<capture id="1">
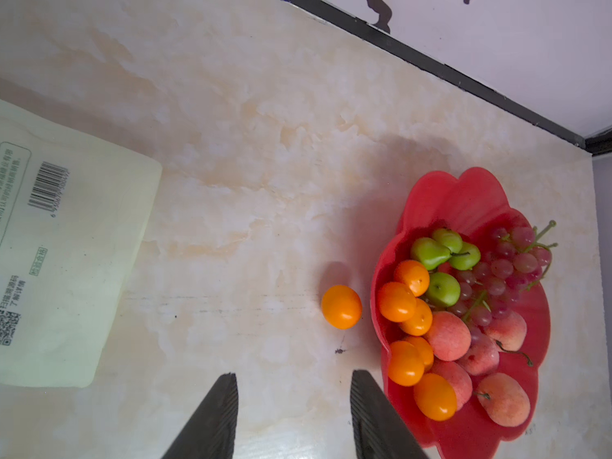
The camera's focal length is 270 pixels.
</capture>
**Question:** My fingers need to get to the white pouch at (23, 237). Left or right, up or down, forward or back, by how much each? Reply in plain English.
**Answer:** Approximately 14.2 cm left, 2.1 cm up and 7.0 cm forward.

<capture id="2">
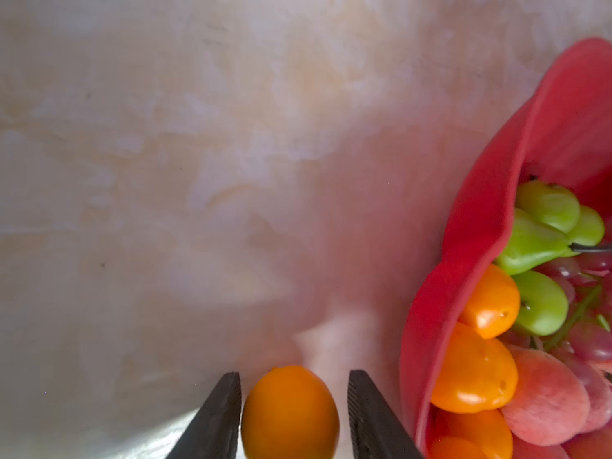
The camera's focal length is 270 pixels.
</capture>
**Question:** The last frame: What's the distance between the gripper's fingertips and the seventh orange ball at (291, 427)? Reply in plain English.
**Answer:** Distance is 1.4 cm.

